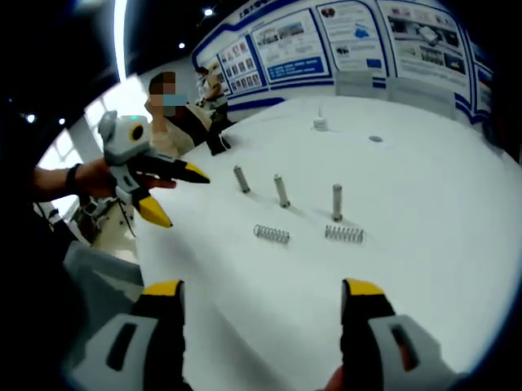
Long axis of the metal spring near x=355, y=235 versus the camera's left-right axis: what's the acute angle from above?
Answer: ~26 deg
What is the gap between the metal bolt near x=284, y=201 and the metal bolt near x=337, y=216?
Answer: ~7 centimeters
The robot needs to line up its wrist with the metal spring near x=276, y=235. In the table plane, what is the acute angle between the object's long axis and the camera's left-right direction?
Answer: ~29 deg
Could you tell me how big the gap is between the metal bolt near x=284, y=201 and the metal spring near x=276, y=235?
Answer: ~5 centimeters
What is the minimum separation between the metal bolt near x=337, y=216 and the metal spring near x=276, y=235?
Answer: ~6 centimeters
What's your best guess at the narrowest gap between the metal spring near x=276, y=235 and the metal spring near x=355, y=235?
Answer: ~5 centimeters
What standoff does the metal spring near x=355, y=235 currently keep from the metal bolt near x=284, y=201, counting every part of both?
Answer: ~8 centimeters
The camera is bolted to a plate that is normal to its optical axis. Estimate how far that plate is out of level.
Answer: ~53 deg
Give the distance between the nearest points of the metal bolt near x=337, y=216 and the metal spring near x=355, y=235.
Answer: ~1 centimeter
